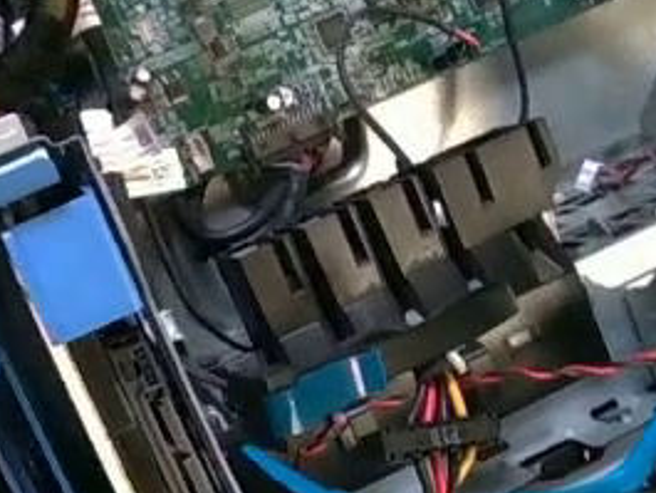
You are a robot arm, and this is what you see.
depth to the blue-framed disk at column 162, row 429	20.7cm
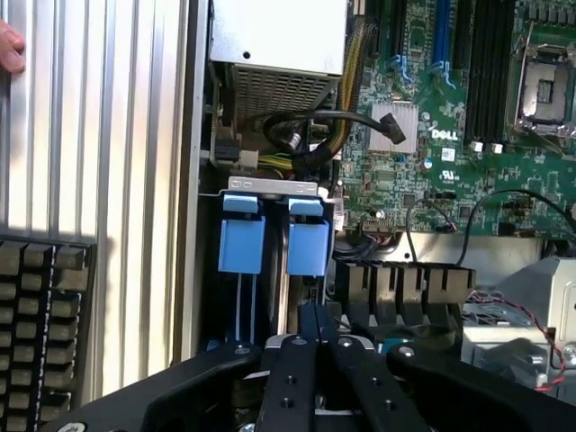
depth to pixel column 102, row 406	7.7cm
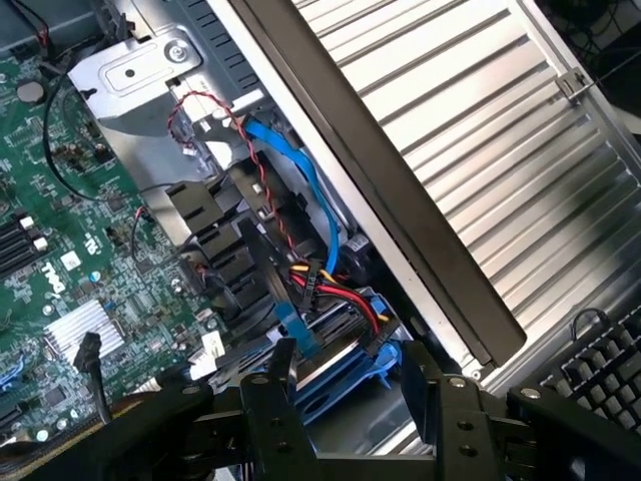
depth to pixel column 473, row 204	42.4cm
